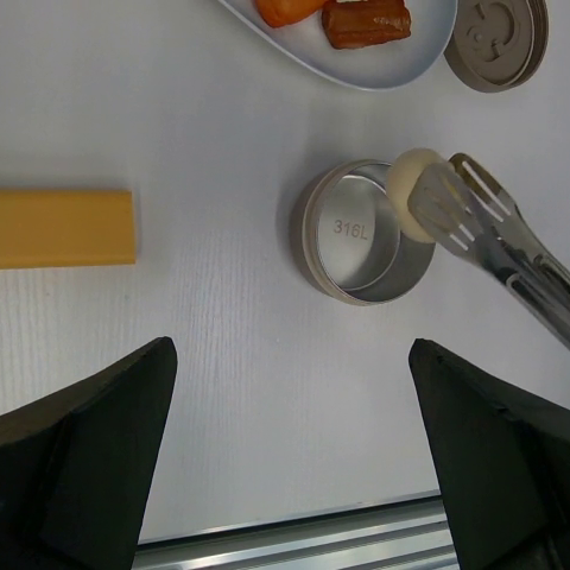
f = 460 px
The distance separating the lid at (x=496, y=42) from the fingertips is forty-three centimetres.
